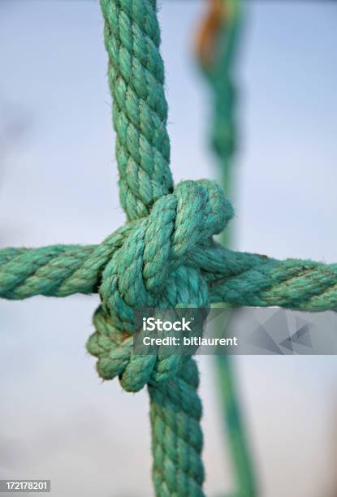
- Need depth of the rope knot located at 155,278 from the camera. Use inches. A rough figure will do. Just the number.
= 11
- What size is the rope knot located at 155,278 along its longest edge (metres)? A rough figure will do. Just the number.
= 0.06
